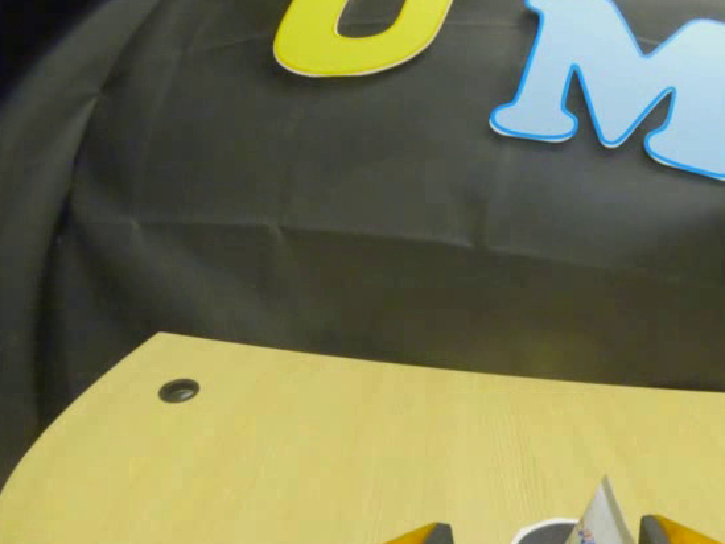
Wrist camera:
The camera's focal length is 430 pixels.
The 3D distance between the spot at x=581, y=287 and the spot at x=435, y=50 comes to 43.9 centimeters.
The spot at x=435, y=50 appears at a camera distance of 51.3 centimeters.
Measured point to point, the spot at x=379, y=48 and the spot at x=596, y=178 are 36.9 centimeters apart.
